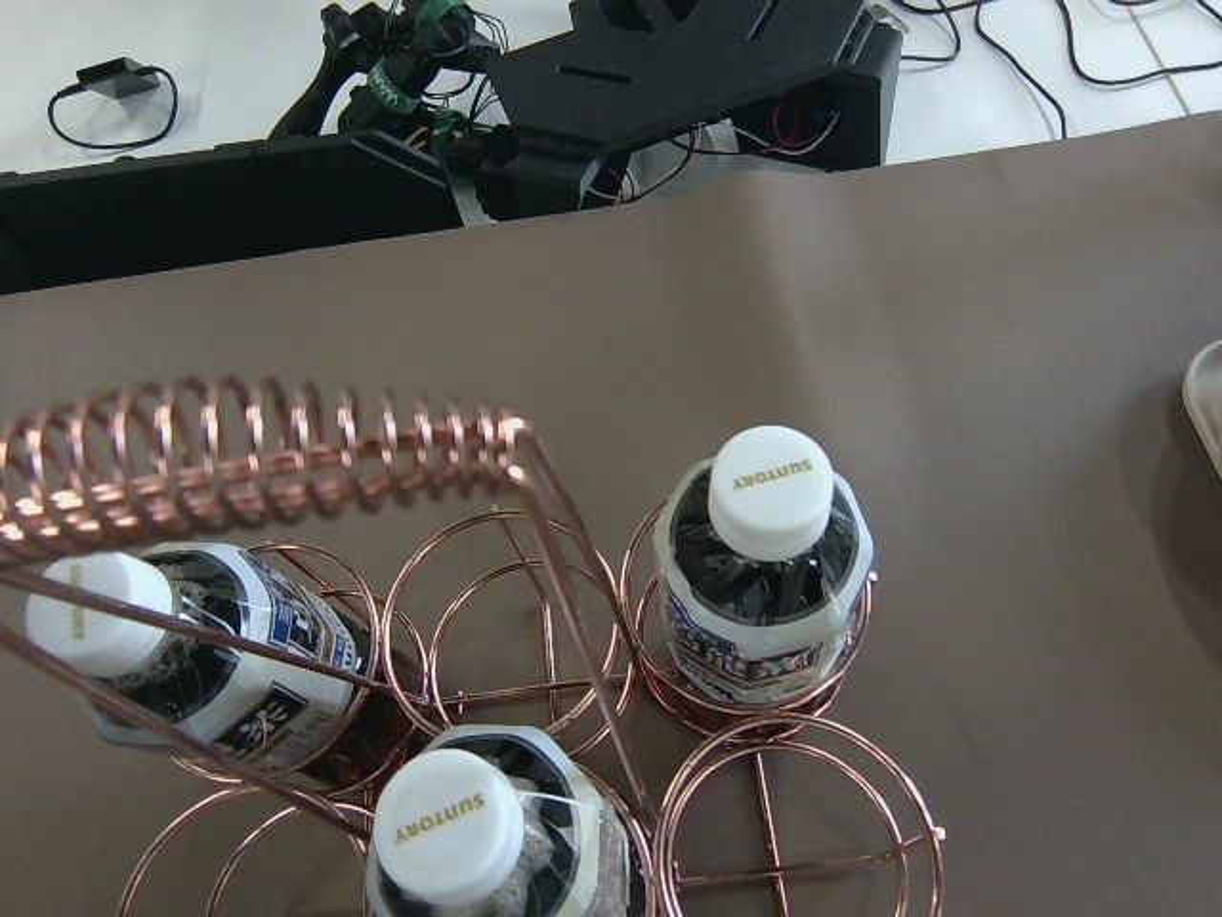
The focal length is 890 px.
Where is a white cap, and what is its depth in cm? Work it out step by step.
Pixel: (770, 482)
Opposite edges: (771, 426), (771, 560)
Span in the image = 560 - 426 = 134 px
Actual span ~ 3.4 cm
Distance = focal length * actual span / span in the image = 890 * 3.4 / 134 = 22.6 cm
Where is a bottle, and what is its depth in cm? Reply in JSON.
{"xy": [760, 535], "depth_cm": 22.0}
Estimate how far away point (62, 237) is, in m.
0.581
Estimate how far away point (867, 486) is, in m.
0.448
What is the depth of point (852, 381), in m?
0.477
